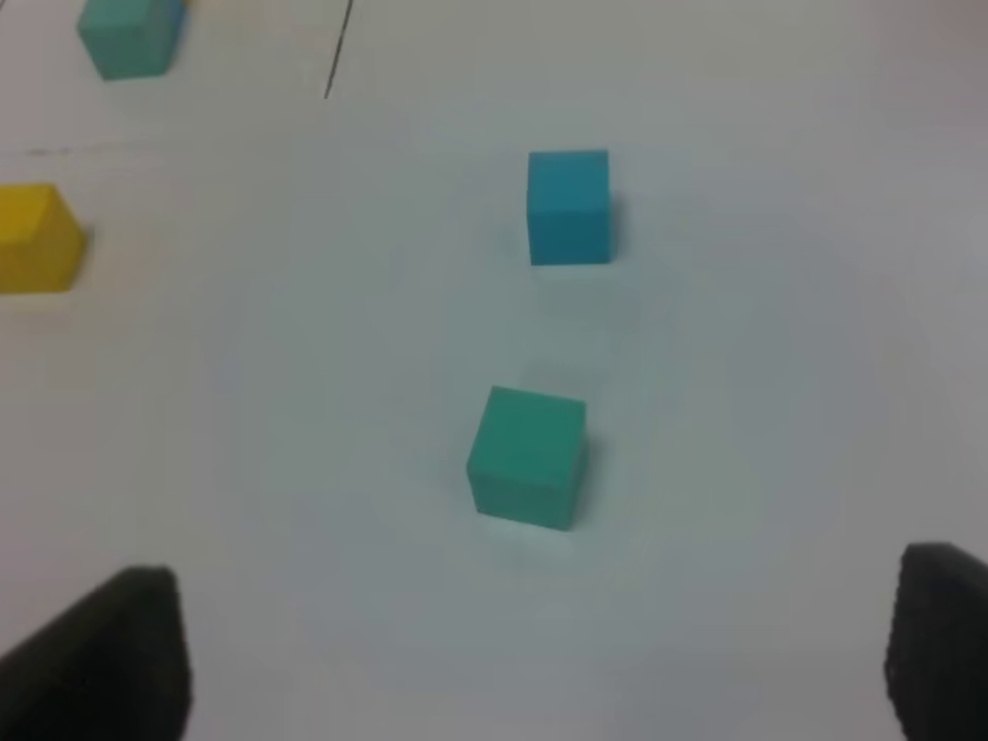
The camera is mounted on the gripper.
(1) Sweeping a vertical line from the image's left edge toward its right, would it reach the teal-green cube near [530, 446] before the yellow cube near [42, 243]?
Solution: no
(2) Seen from the camera, does reaching the teal-green cube near [530, 446] from its left put the hand between the yellow cube near [42, 243] and the teal-green cube near [530, 446]?
Solution: yes
